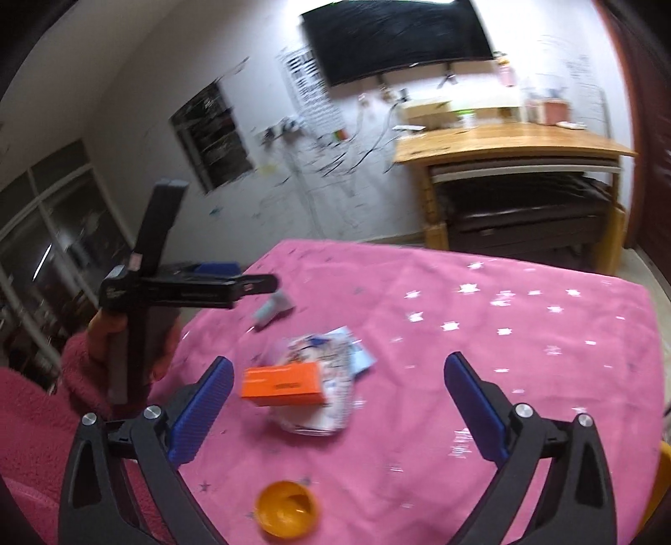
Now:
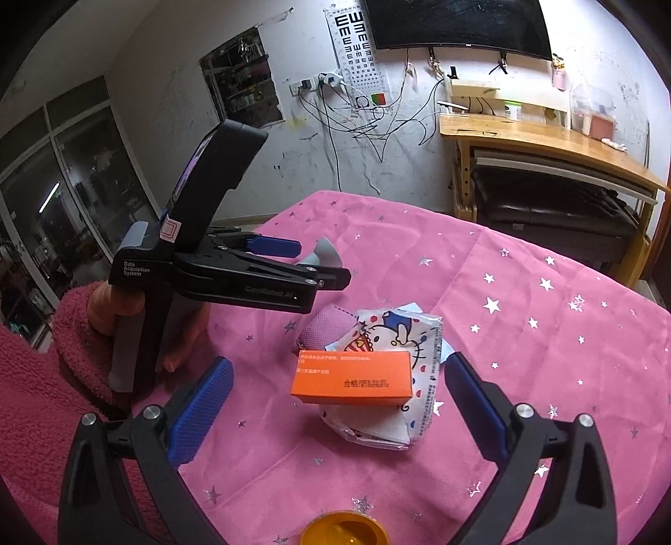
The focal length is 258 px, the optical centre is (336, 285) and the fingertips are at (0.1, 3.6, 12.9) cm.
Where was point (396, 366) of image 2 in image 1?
[308, 371]
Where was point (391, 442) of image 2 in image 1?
[319, 430]
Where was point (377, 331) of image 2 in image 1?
[308, 351]
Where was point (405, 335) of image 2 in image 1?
[329, 351]
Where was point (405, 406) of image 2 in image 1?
[328, 403]
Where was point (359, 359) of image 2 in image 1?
[285, 370]
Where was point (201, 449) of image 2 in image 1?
[200, 449]
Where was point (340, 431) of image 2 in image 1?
[284, 425]
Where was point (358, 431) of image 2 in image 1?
[297, 425]
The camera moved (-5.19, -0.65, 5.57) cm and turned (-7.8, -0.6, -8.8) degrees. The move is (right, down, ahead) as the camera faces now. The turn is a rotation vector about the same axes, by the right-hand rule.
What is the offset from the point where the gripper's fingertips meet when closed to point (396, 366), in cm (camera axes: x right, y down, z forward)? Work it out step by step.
Same point in image 1: (308, 371)
Lens distortion: small
Without the rotation = (308, 371) rotated by (7.8, 0.6, 8.8) degrees = (302, 329)
Disparity in x = 302 - 396 = -94 px
Pixels from centre = 302 - 336 = -34 px
Depth = (focal length × move right - pixels from centre × move ahead) / disparity = (258 × (-5.19) - (-34) × 5.57) / (-94) = (-1339.02 - (-189.38)) / (-94) = -1149.64 / (-94) = 12.2 cm
Right of the camera ≈ 3.0 cm
Down from the camera ≈ 4.0 cm
Offset = (right, down, depth) - fingertips = (3.0, 4.0, 12.2) - (0.1, 3.6, 12.9) = (2.9, 0.4, -0.7) cm
Between the fingers? maybe
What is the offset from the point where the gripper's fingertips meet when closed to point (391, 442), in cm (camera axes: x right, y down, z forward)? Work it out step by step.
Same point in image 1: (319, 430)
Lens distortion: too large to triangulate
Estimated depth ≈ 11.4 cm
Right of the camera ≈ 2.8 cm
Down from the camera ≈ 8.1 cm
Offset = (right, down, depth) - fingertips = (2.8, 8.1, 11.4) - (0.1, 3.6, 12.9) = (2.7, 4.5, -1.5) cm
Between the fingers? no
